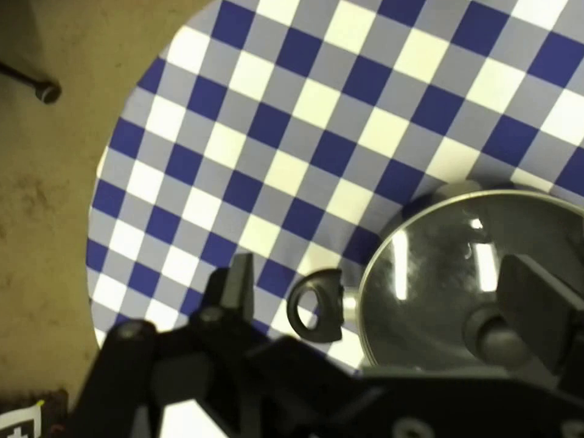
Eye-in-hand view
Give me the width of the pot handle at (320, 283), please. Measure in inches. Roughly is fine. approx. 2 inches
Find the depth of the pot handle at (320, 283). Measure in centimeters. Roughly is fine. approx. 44 centimeters
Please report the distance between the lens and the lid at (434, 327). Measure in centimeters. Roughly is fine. approx. 45 centimeters
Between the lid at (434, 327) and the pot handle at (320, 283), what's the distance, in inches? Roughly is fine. approx. 5 inches
